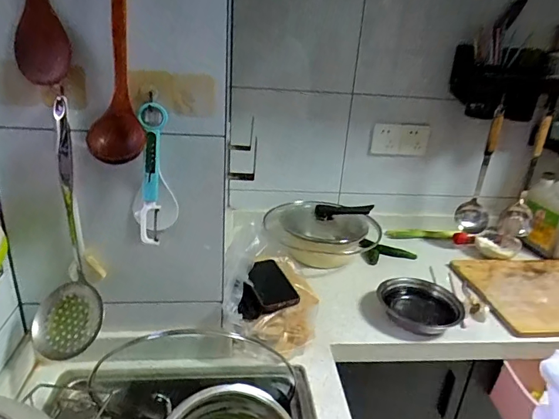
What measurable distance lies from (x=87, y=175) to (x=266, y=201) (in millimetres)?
681

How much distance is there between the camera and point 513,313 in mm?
970

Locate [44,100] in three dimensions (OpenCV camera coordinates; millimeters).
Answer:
(-324, -151, 584)

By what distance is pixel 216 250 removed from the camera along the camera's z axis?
838mm

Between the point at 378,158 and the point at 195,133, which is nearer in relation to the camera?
the point at 195,133

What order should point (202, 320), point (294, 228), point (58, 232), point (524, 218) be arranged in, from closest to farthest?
point (58, 232)
point (202, 320)
point (294, 228)
point (524, 218)

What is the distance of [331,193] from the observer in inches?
50.95

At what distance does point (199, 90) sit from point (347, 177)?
0.747 metres

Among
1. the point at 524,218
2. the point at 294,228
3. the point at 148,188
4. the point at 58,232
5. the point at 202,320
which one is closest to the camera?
the point at 148,188

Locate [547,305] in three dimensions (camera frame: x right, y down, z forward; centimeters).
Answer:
(64.0, 22.9, 101.1)

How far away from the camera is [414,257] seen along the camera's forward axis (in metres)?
1.194

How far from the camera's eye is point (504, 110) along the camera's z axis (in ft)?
3.639

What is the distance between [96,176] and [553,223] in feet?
3.975

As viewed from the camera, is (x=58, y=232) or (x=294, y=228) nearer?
(x=58, y=232)

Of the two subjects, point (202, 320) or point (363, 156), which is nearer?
point (202, 320)

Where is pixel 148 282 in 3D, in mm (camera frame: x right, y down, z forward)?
(-250, 140, 809)

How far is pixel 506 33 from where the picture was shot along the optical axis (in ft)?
3.217

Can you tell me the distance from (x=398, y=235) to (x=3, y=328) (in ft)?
3.309

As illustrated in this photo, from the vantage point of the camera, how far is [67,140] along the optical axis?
0.606 m

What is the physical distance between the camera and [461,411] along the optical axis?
99.7cm

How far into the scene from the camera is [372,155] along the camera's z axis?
1.258 metres

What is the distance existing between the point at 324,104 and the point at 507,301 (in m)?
0.707

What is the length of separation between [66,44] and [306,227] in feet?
2.312
